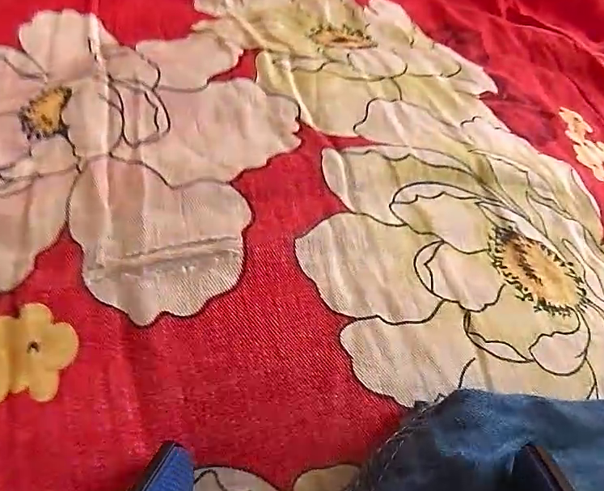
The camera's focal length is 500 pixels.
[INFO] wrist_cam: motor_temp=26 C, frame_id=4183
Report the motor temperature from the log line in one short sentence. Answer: The motor temperature is 26 C.
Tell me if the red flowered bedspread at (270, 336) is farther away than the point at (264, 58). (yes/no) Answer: no
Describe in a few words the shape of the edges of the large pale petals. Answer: Wavy and rounded
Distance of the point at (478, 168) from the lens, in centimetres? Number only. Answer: 19.6
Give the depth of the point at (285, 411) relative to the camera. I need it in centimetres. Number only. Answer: 12.1
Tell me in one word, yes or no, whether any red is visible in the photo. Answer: Yes
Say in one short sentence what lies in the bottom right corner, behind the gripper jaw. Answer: It is a piece of blue fabric.
